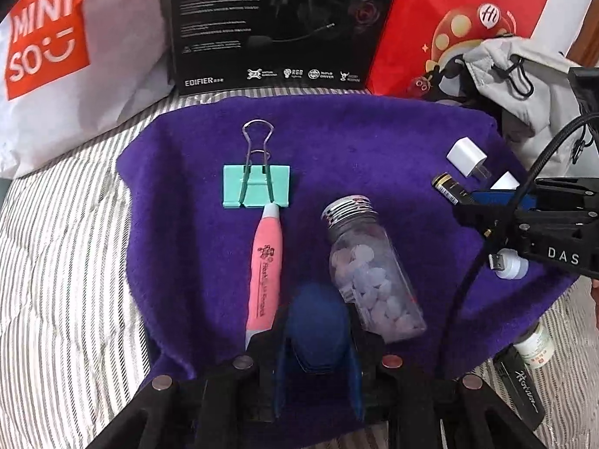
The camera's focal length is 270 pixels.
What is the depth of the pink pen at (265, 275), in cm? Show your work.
Actual size: about 1.5 cm
Endpoints: (251, 274), (280, 277)
Size in pixels = sqrt((280 - 251)^2 + (277 - 274)^2) = 29 px
Distance = focal length * actual size / size in pixels = 270 * 1.5 / 29 = 14.0 cm
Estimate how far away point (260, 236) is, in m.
0.145
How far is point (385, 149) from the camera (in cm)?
21.8
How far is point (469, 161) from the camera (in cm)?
21.0
